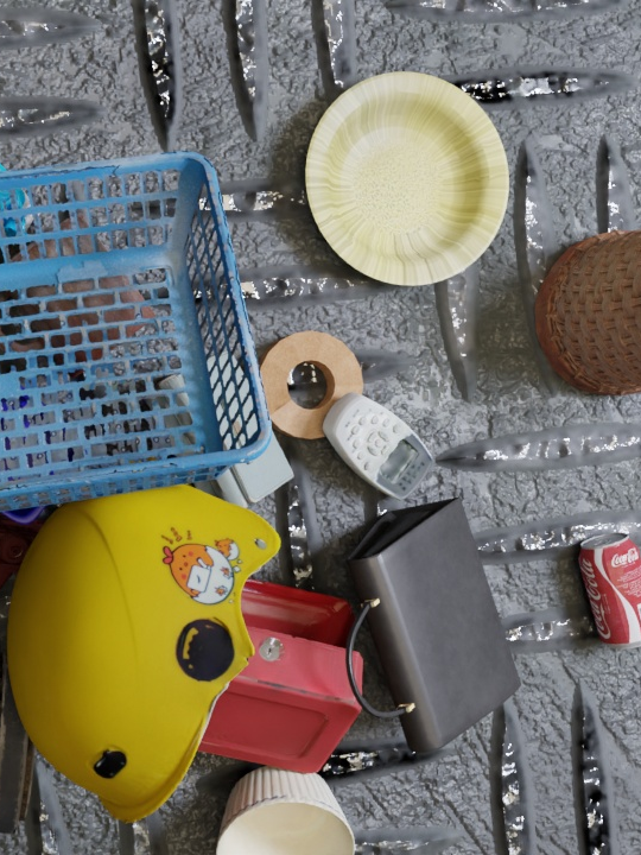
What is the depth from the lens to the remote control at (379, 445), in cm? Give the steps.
Opposite edges: (333, 404), (420, 482)
True span parallel to the image plane ≈ 10.2 cm
Span in pixels = √((420 − 333)² + (482 − 404)²) = 117 px
Focal length ≈ 1090 px
Distance from the camera = focal length × true span / span in pixels = 1090 × 10.2 / 117 = 95.0 cm
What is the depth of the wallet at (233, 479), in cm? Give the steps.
Opposite edges: (174, 373), (249, 505)
True span parallel to the image plane ≈ 12.7 cm
Span in pixels = √((249 − 174)² + (505 − 373)²) = 152 px
Distance from the camera = focal length × true span / span in pixels = 1090 × 12.7 / 152 = 91.1 cm
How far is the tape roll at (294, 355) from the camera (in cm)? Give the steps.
Opposite edges: (312, 330), (312, 439)
True span parallel to the image plane ≈ 9.6 cm
Span in pixels = 439 − 330 = 109 px
Distance from the camera = focal length × true span / span in pixels = 1090 × 9.6 / 109 = 96.0 cm
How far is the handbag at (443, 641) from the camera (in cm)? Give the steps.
Opposite edges: (393, 510), (466, 730)
True span parallel to the image plane ≈ 18.9 cm
Span in pixels = √((466 − 393)² + (730 − 510)²) = 232 px
Distance from the camera = focal length × true span / span in pixels = 1090 × 18.9 / 232 = 88.8 cm
